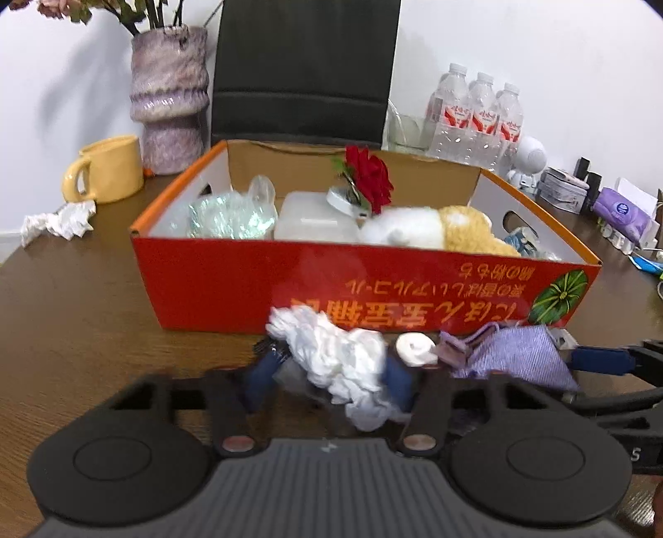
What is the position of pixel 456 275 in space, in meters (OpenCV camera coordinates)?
(0.071, -0.001, 0.162)

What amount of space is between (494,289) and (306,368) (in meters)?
0.124

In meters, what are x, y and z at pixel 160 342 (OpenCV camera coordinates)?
(-0.105, 0.041, 0.170)

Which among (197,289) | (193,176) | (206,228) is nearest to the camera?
(197,289)

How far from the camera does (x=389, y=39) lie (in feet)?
1.062

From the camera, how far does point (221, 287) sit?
0.516ft

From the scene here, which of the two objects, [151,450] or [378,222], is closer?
[151,450]

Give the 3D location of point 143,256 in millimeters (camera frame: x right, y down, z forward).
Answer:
(-97, -11, 141)

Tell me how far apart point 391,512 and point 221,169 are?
0.330 m

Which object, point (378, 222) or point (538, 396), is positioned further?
point (378, 222)

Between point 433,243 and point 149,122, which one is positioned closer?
point 433,243

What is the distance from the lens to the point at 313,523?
0.126 feet

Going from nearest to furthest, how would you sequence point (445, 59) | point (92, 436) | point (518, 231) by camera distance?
point (92, 436), point (518, 231), point (445, 59)

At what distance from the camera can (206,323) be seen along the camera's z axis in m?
0.175

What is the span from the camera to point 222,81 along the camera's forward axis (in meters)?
0.349

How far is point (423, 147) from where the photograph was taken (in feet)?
1.573

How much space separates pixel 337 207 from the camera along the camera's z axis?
238 mm

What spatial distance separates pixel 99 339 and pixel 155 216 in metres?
0.093

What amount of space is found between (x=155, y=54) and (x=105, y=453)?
0.468m

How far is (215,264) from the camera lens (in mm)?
147

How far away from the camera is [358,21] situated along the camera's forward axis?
0.311 meters

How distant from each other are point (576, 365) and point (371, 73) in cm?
41.3

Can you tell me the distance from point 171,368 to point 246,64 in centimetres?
39.1
